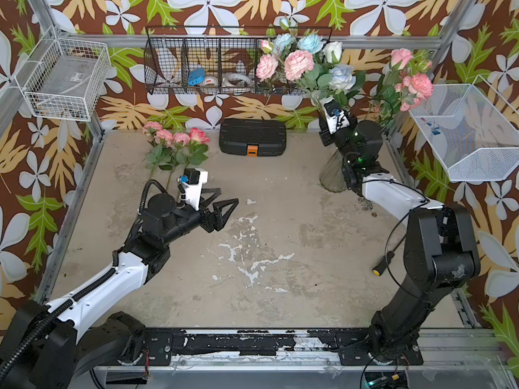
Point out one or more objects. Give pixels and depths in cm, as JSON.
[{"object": "black yellow screwdriver", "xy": [377, 269], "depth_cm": 85.9}, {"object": "black tool case orange latch", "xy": [252, 137], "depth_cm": 115.0}, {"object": "tape roll in basket", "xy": [236, 78], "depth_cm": 100.1}, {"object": "blue object in basket", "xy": [196, 76], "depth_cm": 97.7}, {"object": "white wire basket", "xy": [64, 79], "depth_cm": 86.5}, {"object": "black base rail", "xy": [155, 347], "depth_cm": 75.4}]
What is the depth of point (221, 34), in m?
0.947
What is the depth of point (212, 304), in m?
0.832
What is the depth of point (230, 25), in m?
0.932
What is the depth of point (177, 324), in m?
0.799
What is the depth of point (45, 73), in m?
0.862
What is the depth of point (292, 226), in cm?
96.9
